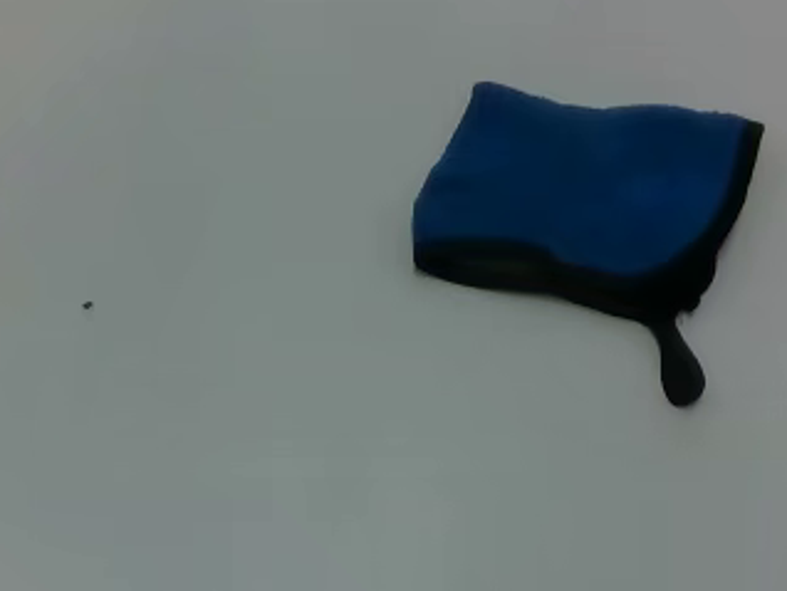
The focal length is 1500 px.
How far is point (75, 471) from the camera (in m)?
0.562
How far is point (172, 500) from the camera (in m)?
0.552
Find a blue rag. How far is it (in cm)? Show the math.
Location: (605, 211)
Endpoints: (420, 195), (714, 262)
Apparent size = √((714 - 420)² + (262 - 195)²) = 302 px
True size ≈ 11.7 cm
Depth = focal length · true size / apparent size = 1500 · 11.7 / 302 = 58.1 cm
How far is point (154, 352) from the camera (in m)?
0.589
